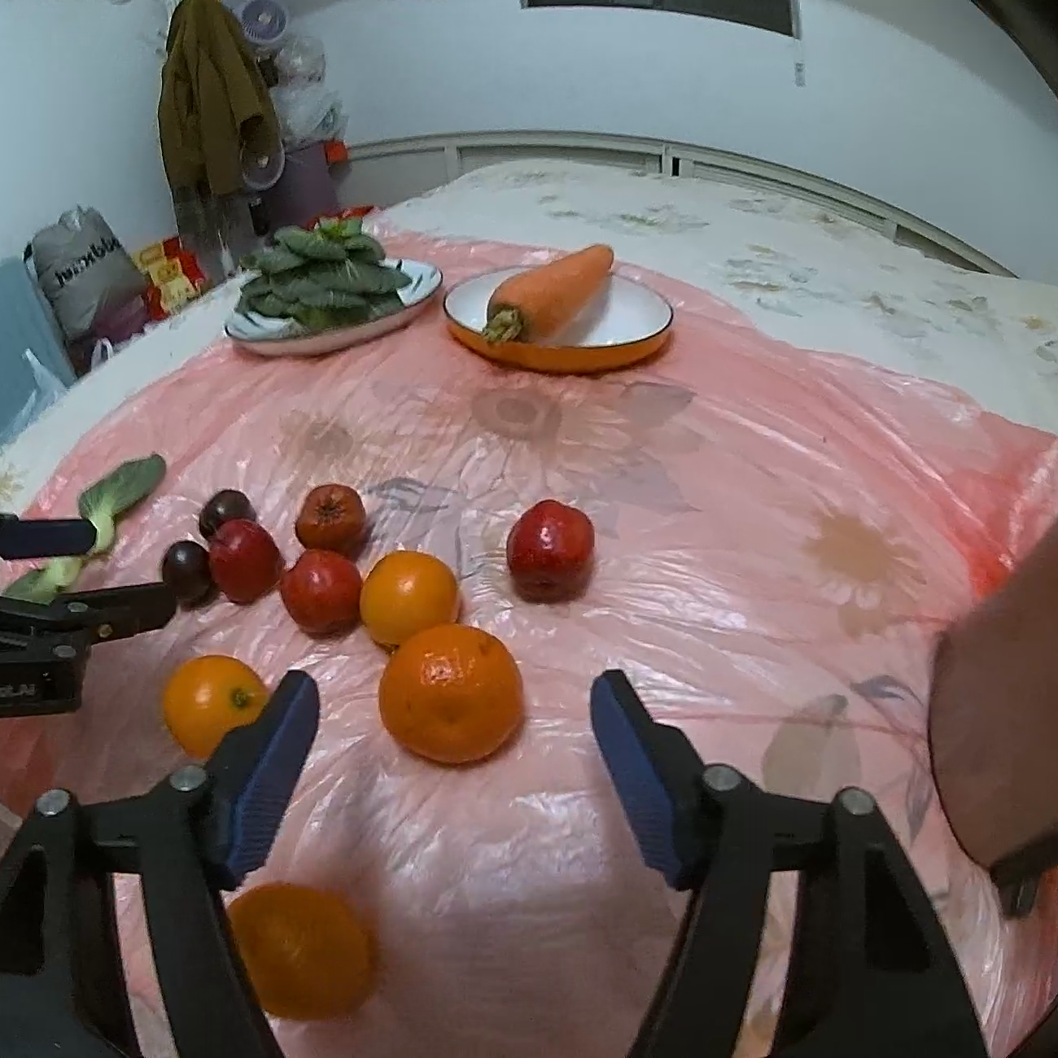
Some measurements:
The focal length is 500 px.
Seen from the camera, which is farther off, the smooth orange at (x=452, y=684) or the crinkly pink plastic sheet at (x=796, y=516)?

crinkly pink plastic sheet

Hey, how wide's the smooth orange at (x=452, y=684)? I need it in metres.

0.044

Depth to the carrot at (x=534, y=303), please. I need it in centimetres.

28.3

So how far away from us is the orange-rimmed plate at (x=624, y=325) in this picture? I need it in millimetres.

321

